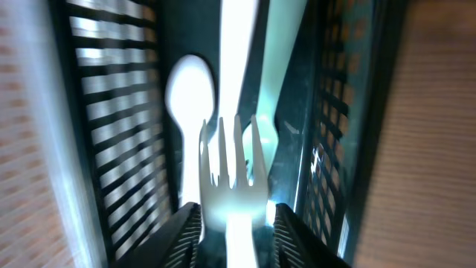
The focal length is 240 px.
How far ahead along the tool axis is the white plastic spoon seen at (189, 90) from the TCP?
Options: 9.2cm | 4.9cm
9.2cm
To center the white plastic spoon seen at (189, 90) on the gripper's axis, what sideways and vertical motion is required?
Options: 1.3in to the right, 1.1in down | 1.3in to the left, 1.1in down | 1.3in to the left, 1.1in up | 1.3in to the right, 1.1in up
1.3in to the left, 1.1in up
